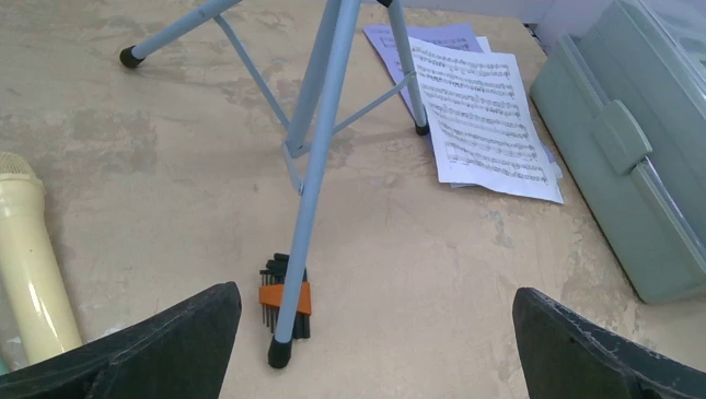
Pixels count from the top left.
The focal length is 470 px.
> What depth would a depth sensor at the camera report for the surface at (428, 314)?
roughly 48.3 centimetres
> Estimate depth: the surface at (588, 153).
roughly 65.0 centimetres
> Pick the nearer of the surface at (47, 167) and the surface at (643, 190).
the surface at (47, 167)
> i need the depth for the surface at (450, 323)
roughly 48.5 centimetres
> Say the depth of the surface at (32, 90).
roughly 49.2 centimetres
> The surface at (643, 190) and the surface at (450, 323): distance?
roughly 30.8 centimetres
